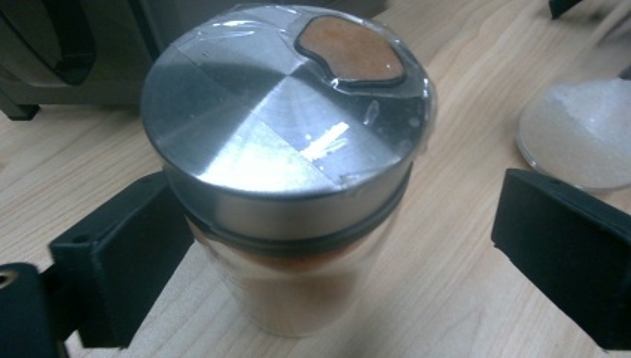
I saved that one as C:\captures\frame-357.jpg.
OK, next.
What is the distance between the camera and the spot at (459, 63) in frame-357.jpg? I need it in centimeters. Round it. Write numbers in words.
Twenty-five centimetres
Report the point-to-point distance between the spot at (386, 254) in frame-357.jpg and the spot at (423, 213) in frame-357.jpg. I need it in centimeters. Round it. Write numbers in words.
Three centimetres
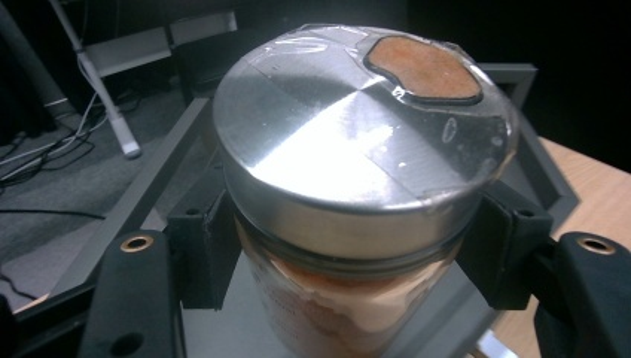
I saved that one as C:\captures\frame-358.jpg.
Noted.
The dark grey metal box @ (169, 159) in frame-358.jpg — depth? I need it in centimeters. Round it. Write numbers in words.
Eighteen centimetres
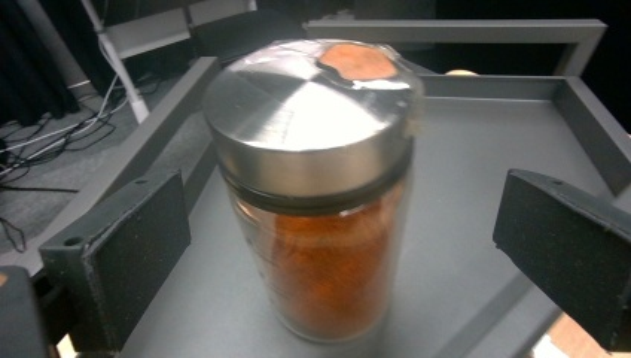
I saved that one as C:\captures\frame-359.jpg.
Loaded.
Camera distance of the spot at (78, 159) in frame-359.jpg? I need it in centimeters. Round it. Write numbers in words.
One hundred fifty-five centimetres
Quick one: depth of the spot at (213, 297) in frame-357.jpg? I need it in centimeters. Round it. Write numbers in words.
Sixteen centimetres
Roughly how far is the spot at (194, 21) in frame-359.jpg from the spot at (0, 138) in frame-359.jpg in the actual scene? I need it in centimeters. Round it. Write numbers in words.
One hundred eighteen centimetres
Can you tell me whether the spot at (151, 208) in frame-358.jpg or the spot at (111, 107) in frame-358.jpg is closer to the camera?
The spot at (151, 208) in frame-358.jpg
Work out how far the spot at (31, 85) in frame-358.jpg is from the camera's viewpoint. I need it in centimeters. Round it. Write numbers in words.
One hundred seventy-six centimetres
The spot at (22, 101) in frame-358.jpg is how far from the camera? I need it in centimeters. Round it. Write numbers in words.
One hundred seventy centimetres
